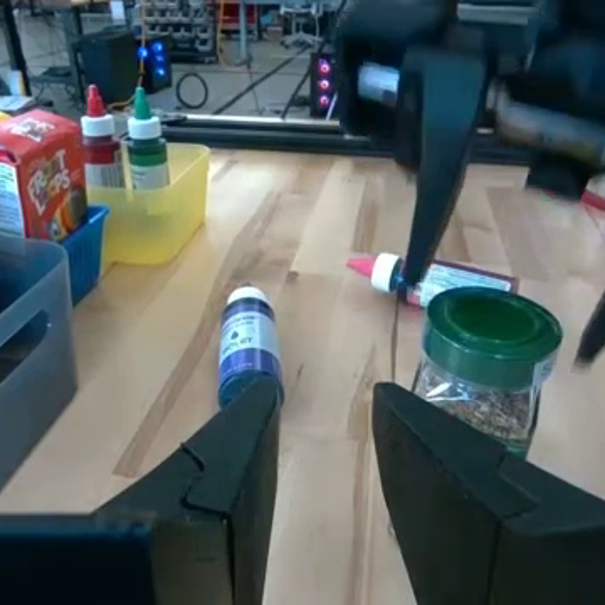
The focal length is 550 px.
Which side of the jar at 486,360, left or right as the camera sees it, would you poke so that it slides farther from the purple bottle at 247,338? left
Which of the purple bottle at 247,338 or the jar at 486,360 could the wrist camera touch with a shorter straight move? the jar
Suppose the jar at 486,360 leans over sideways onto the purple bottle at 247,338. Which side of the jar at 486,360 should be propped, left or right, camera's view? left
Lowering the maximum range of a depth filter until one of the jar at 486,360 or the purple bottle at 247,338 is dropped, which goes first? the purple bottle
